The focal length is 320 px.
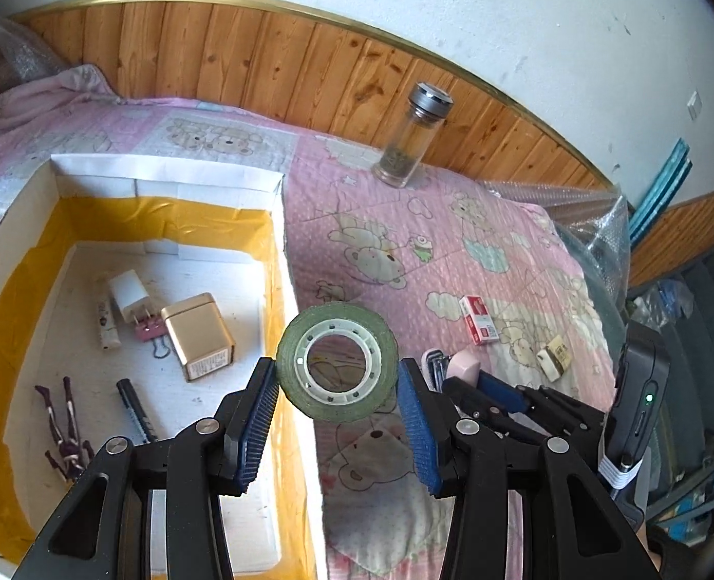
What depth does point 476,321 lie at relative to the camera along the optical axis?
1.280 ft

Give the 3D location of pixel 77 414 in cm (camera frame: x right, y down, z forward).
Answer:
(-22.3, 10.4, 16.6)

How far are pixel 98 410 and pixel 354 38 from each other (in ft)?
2.02

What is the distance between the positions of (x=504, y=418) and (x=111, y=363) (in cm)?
30.4

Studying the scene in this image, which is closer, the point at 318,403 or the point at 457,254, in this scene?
the point at 318,403

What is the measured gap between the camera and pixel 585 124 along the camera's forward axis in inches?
21.92

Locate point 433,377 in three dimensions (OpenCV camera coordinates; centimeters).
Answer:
(6.4, 7.2, 25.1)

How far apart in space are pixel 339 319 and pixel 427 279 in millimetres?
314

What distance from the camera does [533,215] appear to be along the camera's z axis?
29.61 inches

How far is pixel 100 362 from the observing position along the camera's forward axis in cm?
20.0

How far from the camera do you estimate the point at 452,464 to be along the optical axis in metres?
0.07

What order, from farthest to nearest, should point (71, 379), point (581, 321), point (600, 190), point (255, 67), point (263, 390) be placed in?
point (600, 190) → point (581, 321) → point (255, 67) → point (71, 379) → point (263, 390)

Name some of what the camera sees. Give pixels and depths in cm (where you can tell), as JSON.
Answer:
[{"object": "tape roll", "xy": [337, 361], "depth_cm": 30.0}, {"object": "box", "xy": [282, 273]}]

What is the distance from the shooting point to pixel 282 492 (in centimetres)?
17.8

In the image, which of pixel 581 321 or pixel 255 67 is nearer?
pixel 255 67

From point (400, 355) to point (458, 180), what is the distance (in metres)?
0.48

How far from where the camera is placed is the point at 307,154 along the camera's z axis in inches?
19.31

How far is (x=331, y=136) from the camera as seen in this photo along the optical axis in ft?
1.82
